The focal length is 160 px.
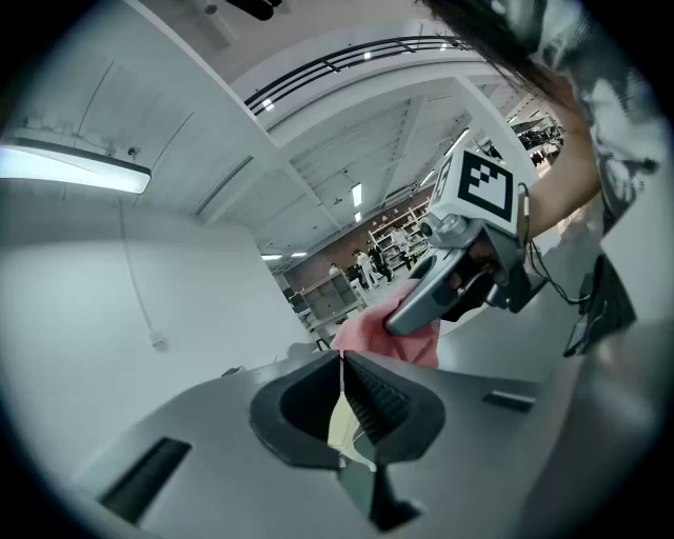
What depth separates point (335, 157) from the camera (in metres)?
2.272

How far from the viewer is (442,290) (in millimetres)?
129

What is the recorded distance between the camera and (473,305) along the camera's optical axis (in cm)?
13.2

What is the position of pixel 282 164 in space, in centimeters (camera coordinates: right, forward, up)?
(-64.2, 157.9, 122.8)

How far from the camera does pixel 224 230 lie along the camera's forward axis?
2054 millimetres

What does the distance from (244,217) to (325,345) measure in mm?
2509

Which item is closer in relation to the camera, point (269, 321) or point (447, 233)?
point (447, 233)

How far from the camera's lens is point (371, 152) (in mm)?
2542

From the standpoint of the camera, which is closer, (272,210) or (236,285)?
(236,285)

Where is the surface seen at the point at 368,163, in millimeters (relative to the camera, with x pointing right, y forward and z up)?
(607, 2868, 2202)

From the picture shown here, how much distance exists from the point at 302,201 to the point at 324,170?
819mm

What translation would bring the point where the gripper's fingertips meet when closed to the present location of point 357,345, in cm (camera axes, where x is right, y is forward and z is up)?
(1.0, 3.2, -1.8)

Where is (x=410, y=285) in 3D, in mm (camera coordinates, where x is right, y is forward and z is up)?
(78, 164, -17)

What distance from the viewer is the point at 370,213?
15.022 ft

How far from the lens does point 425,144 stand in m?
2.874

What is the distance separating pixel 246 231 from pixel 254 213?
0.361 metres

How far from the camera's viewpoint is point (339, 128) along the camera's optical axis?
1.727 metres

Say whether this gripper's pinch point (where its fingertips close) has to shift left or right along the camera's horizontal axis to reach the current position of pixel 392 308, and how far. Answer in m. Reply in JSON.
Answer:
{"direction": "right", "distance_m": 0.048}

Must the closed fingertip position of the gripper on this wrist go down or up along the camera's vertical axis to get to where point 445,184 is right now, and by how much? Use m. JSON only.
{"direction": "up", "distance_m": 0.130}

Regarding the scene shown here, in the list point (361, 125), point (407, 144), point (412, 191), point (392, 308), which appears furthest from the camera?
point (412, 191)

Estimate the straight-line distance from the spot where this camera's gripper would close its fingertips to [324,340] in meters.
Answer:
2.299

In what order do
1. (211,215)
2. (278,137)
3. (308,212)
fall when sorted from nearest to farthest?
(278,137), (211,215), (308,212)

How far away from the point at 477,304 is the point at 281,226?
385.8 cm

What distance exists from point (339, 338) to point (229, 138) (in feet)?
6.300

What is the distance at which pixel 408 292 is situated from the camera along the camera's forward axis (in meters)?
0.161

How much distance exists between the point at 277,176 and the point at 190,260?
1608mm

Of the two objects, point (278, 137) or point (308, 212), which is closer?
point (278, 137)
